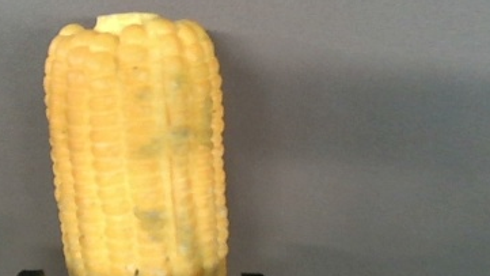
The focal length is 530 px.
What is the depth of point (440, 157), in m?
0.18
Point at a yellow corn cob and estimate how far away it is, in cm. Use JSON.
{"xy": [132, 84], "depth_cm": 13.7}
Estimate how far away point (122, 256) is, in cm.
14.4
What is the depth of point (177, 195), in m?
0.14
